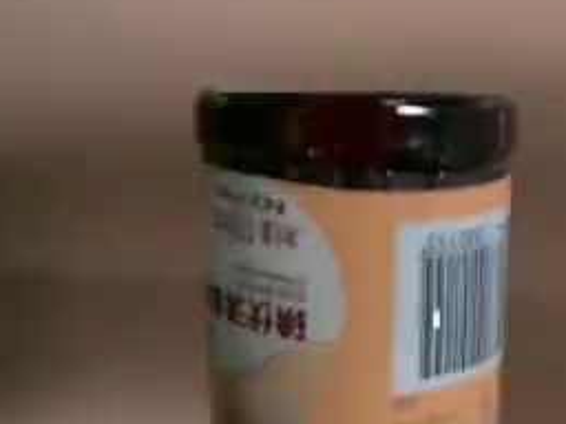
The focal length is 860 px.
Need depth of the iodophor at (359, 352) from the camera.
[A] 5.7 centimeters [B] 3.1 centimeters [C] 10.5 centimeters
[C] 10.5 centimeters

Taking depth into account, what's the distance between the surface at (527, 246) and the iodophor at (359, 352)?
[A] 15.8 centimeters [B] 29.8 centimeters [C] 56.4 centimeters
[B] 29.8 centimeters

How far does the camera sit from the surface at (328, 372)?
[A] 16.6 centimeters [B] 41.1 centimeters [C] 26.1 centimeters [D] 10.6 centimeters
[D] 10.6 centimeters

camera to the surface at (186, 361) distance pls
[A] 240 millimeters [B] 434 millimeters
[B] 434 millimeters

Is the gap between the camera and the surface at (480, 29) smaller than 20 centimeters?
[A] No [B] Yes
[A] No

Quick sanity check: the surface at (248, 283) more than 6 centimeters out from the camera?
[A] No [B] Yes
[B] Yes

